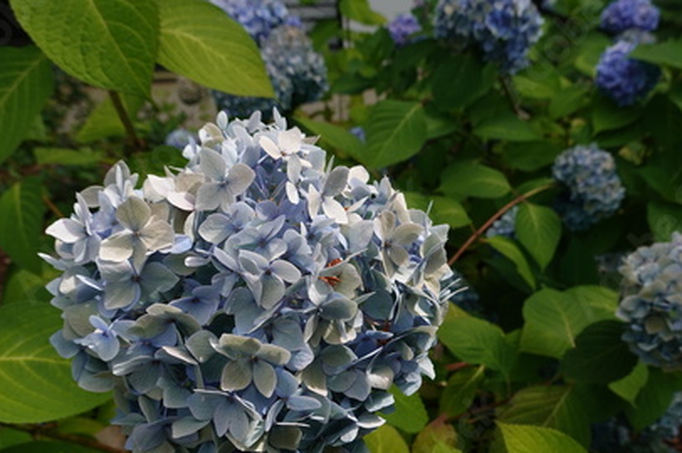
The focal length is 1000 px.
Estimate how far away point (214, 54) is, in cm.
52.9
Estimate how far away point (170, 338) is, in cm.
38.0
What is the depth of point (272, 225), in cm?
38.4
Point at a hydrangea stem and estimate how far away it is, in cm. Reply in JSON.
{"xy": [493, 220], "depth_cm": 75.6}
